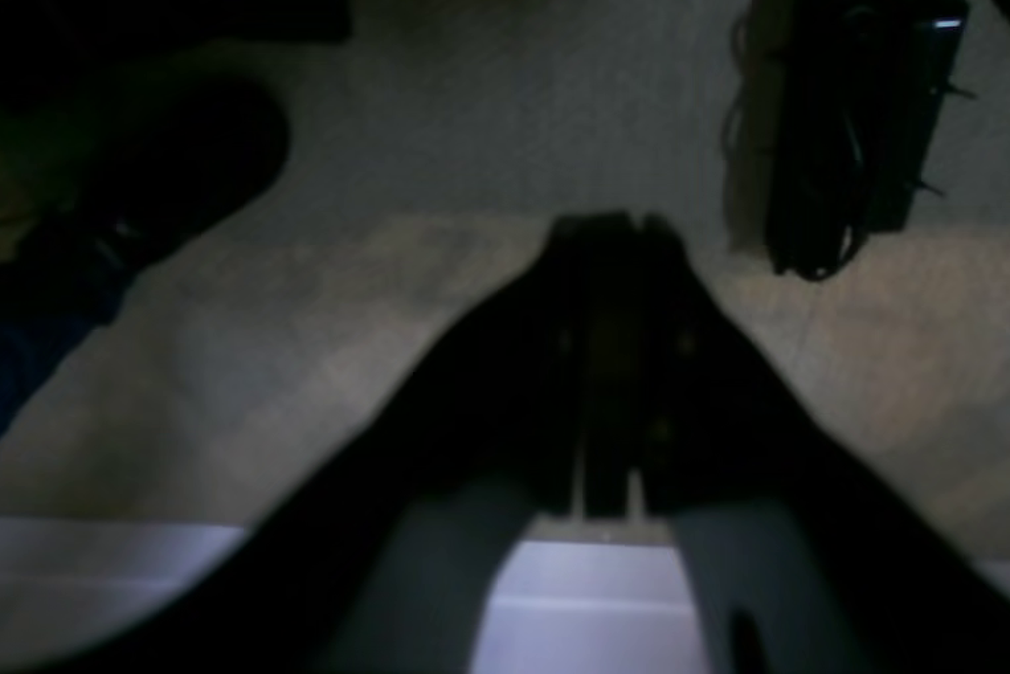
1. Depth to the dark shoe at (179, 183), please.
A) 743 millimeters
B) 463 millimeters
A
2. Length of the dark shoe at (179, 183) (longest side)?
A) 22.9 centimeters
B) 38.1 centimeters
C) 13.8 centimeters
A
